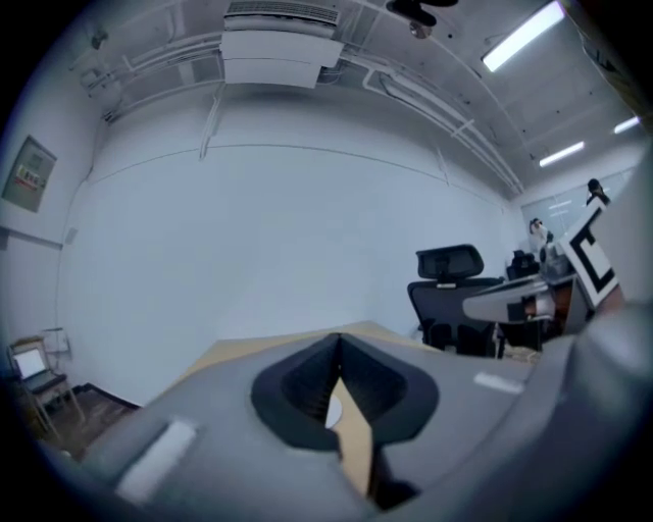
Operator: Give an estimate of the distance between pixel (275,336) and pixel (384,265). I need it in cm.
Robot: 91.1
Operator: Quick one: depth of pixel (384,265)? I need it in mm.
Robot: 1164
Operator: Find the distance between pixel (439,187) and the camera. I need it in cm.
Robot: 167.0
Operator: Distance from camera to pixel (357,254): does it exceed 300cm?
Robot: No.
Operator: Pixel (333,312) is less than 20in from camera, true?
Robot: No.
